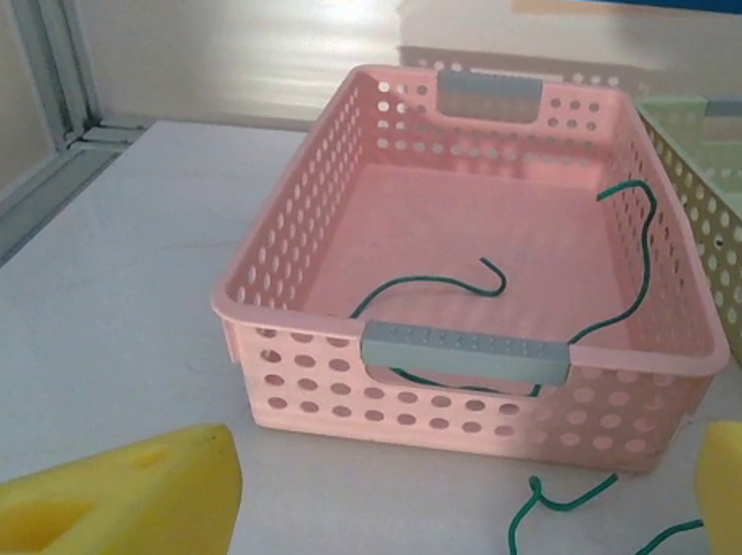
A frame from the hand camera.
Quick check: width of the pink basket located at (427,171), in centimetres? Round it.
21
